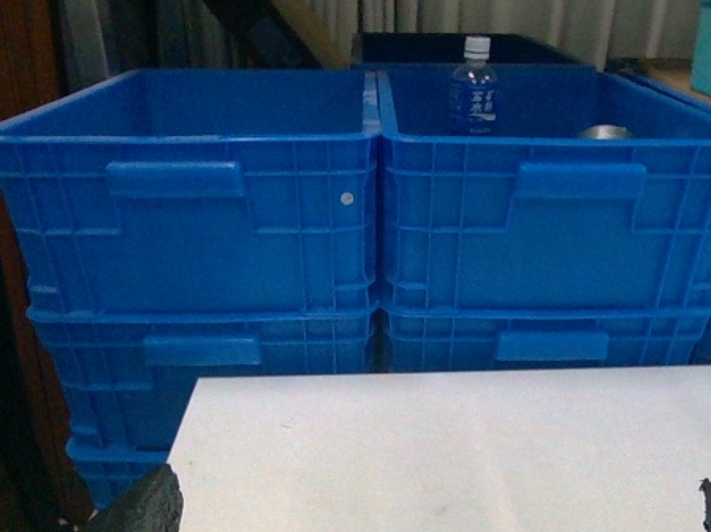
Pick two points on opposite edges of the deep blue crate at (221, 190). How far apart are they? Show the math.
Real size ≈ 29.2 cm
Edge pixels: (2, 189), (374, 192)
Size in pixels = sqrt((374 - 2)^2 + (192 - 189)^2) = 372 px
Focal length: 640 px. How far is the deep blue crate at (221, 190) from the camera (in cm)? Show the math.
Distance from the camera = focal length * real size / size in pixels = 640 * 29.2 / 372 = 50.2 cm
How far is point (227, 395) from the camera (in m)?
0.555
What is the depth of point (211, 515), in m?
0.438
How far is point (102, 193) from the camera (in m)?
0.502
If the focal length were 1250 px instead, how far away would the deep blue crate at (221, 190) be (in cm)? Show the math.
Distance from the camera = focal length * real size / size in pixels = 1250 * 29.2 / 372 = 98.1 cm
